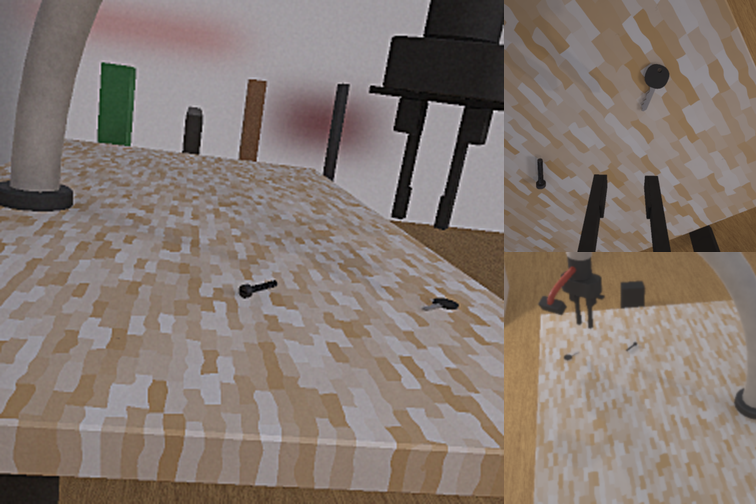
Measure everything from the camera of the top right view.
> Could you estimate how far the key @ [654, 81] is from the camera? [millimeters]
Roughly 185 millimeters.
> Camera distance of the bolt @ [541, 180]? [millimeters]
Roughly 240 millimeters.
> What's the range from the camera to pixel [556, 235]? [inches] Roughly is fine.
Roughly 12 inches.
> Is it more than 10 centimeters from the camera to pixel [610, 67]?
Yes.
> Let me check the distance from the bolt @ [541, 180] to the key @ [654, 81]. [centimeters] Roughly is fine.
Roughly 18 centimeters.
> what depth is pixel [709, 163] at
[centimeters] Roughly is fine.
Roughly 23 centimeters.
